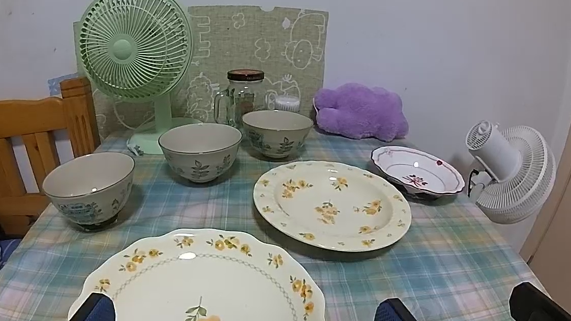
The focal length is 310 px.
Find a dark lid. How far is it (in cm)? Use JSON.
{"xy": [235, 75], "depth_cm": 54.6}
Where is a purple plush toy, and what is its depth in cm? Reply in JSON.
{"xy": [354, 109], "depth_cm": 62.8}
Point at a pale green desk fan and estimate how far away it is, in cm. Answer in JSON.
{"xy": [133, 42], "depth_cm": 41.9}
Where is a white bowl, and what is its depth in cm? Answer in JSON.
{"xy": [100, 175], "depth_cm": 40.3}
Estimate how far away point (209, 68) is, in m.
0.654
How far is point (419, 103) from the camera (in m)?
0.696
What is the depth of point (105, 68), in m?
0.452
